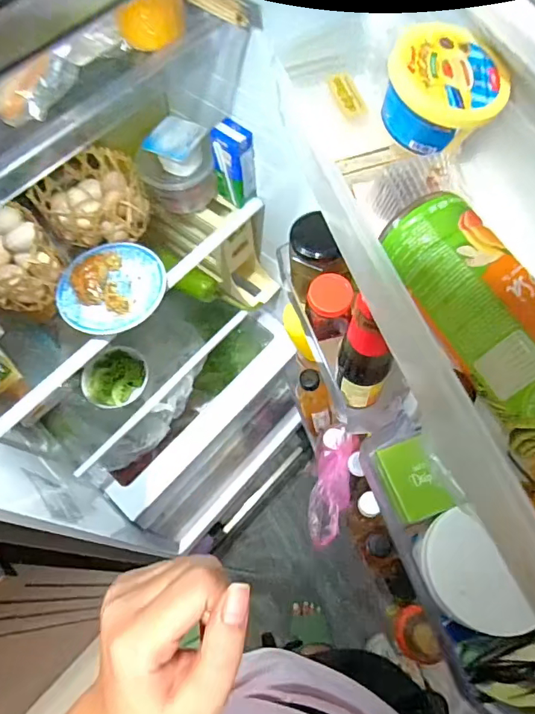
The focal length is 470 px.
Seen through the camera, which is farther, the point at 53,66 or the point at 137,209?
the point at 137,209

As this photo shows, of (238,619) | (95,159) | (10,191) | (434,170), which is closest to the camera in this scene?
(238,619)

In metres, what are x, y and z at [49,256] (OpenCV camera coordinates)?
(-0.301, -0.139, 0.645)

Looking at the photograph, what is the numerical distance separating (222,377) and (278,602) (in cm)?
61.8

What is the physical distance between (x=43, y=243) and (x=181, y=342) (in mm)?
354

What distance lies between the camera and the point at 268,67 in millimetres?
534

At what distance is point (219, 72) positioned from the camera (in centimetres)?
59.1

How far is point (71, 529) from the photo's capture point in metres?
0.664

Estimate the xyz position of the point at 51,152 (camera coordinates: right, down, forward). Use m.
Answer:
(-0.194, -0.183, 0.419)

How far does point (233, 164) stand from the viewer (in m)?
0.656

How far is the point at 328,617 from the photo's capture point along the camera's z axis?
1.197 m

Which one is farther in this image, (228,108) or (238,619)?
(228,108)

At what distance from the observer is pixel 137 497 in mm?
894

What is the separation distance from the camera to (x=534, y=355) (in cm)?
22.0

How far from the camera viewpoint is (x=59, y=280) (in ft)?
2.174

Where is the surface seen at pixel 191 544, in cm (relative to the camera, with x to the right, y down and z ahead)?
(-18.5, 45.8, 113.8)

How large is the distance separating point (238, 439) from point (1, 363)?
555 millimetres

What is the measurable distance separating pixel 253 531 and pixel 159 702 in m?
1.119

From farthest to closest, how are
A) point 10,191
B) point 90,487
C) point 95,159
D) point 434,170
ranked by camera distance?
point 90,487
point 95,159
point 10,191
point 434,170

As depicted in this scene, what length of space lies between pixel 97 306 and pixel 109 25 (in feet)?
1.070

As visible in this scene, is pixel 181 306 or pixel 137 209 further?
pixel 181 306

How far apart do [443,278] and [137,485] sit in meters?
0.799

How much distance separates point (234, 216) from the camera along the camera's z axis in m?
0.722
